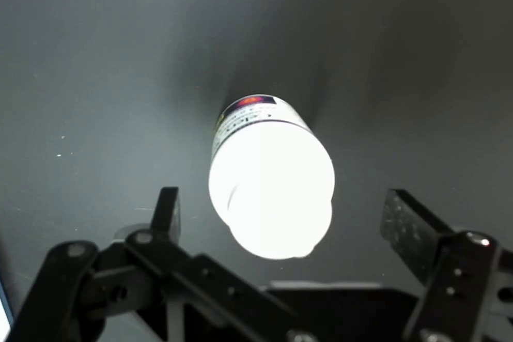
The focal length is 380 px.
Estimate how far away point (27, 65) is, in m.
0.225
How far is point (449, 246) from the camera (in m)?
0.113
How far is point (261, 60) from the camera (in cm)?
22.0
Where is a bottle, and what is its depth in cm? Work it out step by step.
Position in the image: (273, 166)
Edges: (209, 172), (334, 182)
Apparent size = sqrt((334 - 209)**2 + (182 - 172)**2) = 125 px
Real size ~ 5.2 cm
Distance = focal length * real size / apparent size = 380 * 5.2 / 125 = 15.8 cm
